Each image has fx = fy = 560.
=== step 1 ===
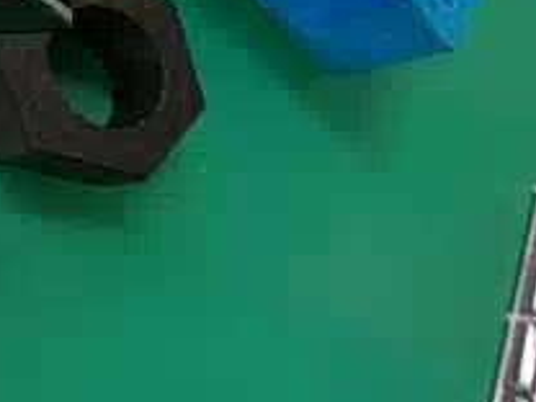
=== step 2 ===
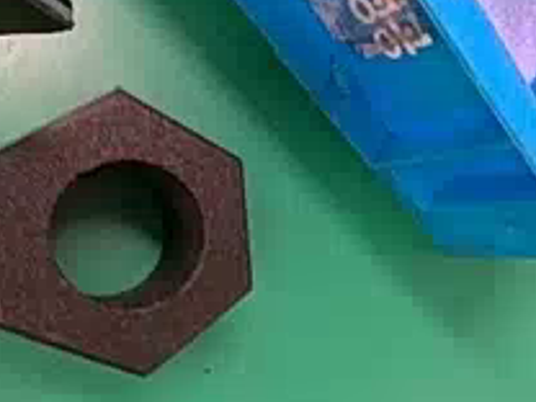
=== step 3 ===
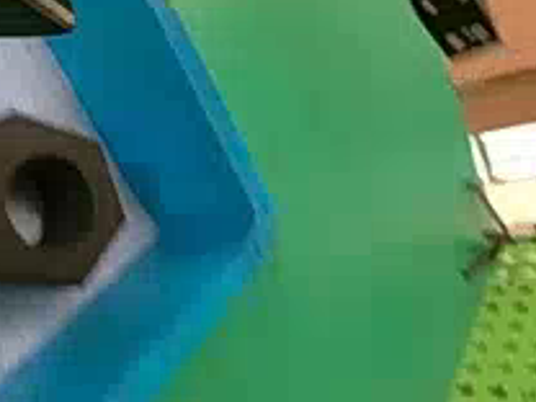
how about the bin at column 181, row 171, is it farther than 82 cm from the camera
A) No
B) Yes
A) No
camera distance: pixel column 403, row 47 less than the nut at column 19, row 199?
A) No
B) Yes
A) No
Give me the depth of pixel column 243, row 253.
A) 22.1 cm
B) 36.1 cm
B) 36.1 cm
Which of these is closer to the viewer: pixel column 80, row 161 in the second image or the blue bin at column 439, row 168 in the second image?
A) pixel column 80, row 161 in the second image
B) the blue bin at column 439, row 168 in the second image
A) pixel column 80, row 161 in the second image
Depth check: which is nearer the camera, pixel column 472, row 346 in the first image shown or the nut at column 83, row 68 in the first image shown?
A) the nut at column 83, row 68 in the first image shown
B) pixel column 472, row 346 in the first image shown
A) the nut at column 83, row 68 in the first image shown
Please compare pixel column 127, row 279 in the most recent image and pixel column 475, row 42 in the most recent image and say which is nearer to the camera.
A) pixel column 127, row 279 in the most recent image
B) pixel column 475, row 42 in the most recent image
B) pixel column 475, row 42 in the most recent image
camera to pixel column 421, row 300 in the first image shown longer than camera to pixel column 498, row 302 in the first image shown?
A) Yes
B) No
B) No
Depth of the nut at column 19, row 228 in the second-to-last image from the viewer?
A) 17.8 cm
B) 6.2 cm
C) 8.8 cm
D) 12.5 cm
A) 17.8 cm
